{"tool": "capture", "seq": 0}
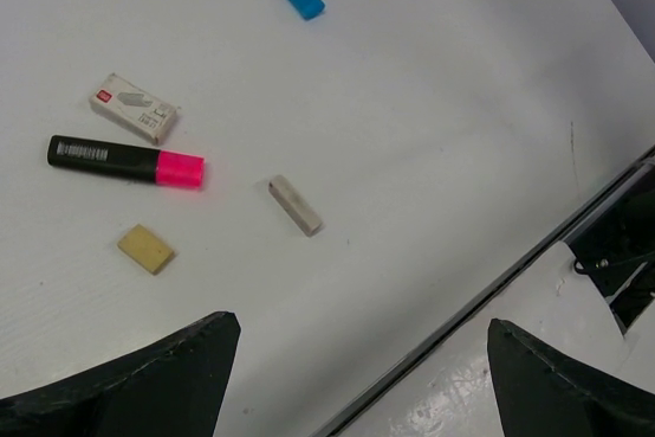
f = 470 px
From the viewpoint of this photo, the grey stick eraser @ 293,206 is 38.1 centimetres away.
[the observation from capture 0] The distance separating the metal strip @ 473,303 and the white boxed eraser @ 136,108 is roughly 32.9 centimetres.
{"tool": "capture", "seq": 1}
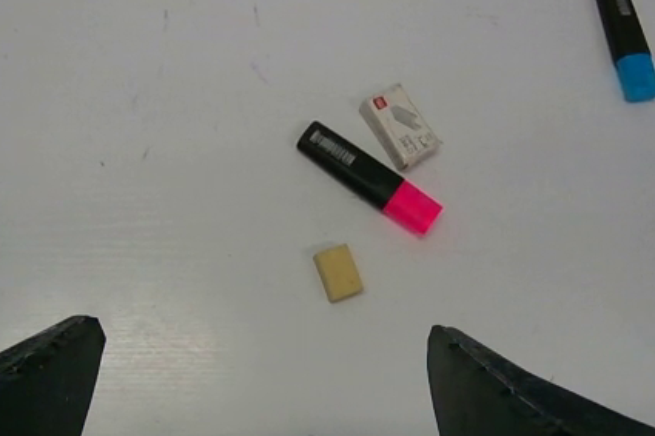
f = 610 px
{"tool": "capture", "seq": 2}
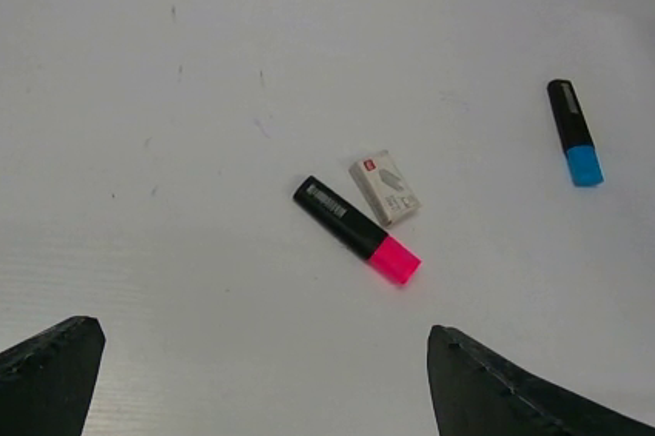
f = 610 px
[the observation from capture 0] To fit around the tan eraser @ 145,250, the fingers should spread 2.3 centimetres.
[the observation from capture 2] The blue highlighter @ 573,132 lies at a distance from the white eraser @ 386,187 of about 20.2 centimetres.
